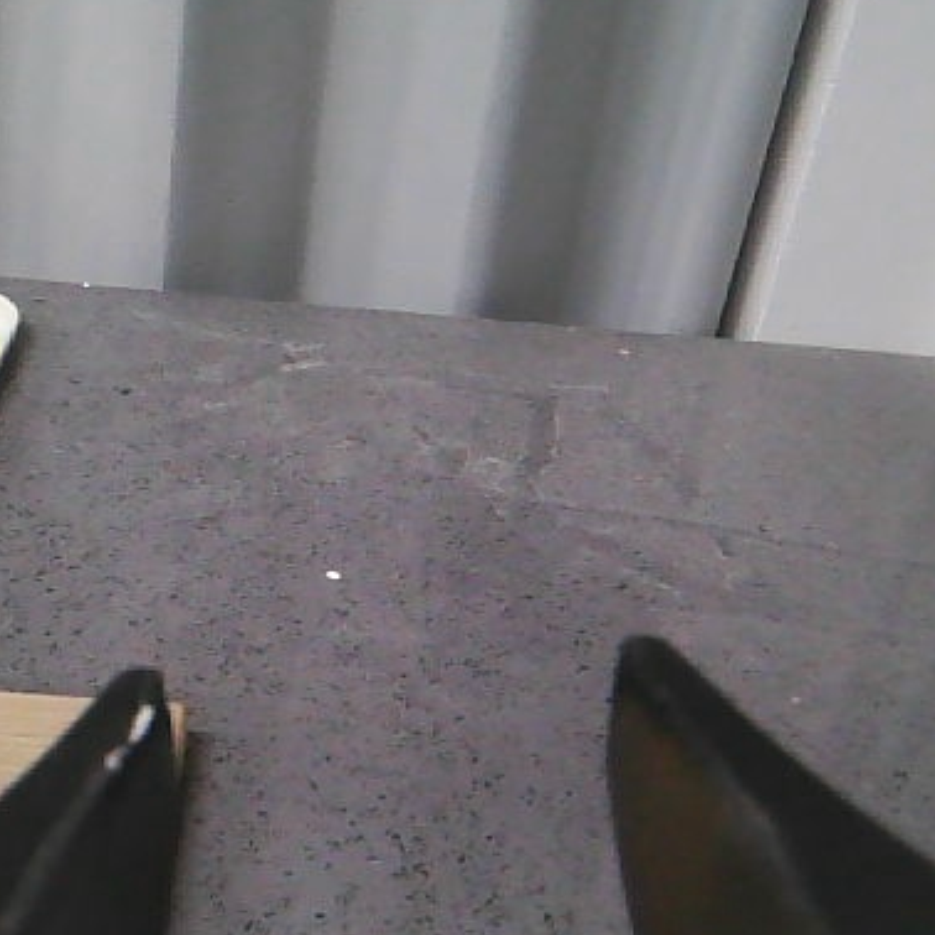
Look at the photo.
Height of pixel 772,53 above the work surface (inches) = 6
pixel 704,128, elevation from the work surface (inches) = 5
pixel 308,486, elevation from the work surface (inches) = 0
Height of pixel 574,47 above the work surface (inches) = 6
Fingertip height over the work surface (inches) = 8
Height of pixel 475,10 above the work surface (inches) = 6
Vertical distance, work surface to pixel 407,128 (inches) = 4
